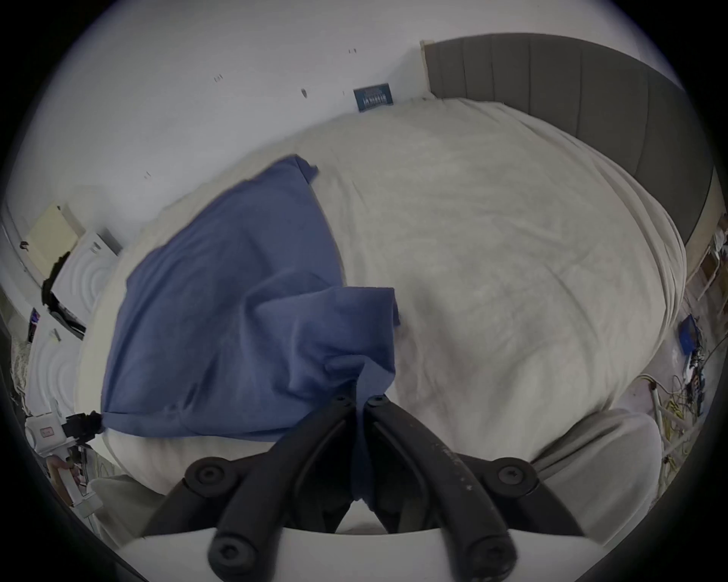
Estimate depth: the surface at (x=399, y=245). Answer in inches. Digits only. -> 7.8
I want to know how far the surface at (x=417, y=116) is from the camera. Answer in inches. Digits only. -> 17.7
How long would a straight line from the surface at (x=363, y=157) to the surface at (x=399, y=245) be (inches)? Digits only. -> 9.3
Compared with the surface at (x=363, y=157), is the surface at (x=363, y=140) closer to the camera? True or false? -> False.
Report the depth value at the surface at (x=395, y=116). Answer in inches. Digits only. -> 19.4
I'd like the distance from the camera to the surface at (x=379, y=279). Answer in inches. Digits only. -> 7.1
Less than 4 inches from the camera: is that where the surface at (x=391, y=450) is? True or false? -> True.
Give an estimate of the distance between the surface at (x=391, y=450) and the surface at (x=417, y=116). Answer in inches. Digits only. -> 26.4
